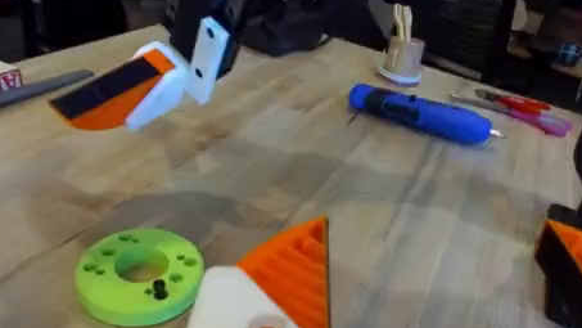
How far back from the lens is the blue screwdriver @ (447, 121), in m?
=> roughly 0.644 metres
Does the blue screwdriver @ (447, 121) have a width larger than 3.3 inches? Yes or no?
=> no
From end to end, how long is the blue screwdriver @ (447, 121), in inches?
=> roughly 9.3 inches
